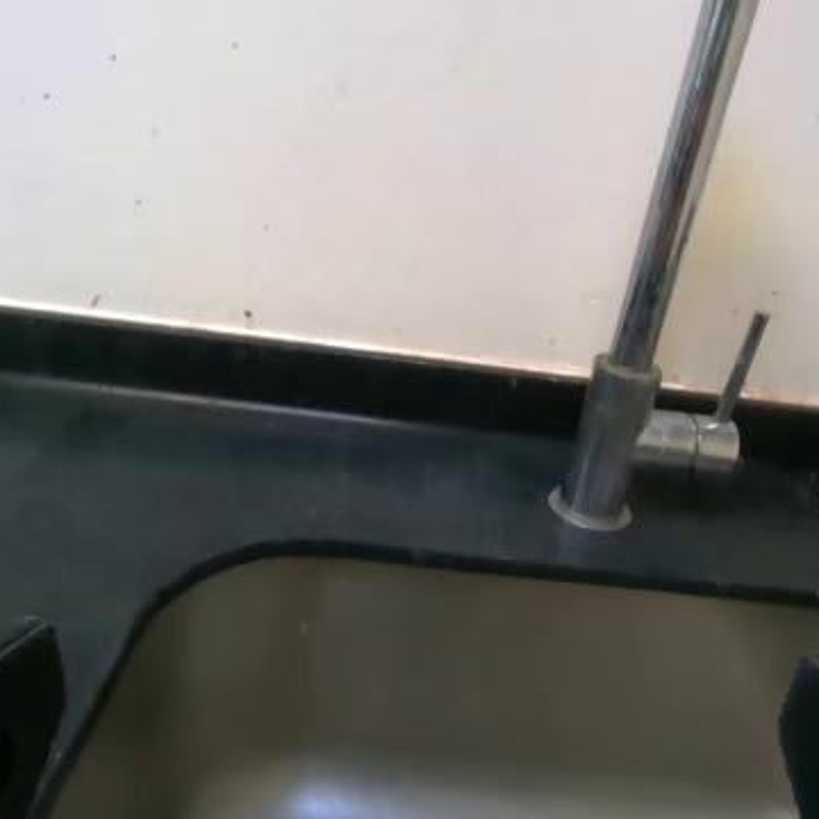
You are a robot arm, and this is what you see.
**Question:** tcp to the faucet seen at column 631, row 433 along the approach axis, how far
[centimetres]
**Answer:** approximately 27.9 cm

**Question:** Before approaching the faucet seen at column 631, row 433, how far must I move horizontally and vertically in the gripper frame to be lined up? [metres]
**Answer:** 0.106 m right, then 0.120 m down

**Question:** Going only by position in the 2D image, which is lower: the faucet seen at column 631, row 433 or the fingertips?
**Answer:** the fingertips

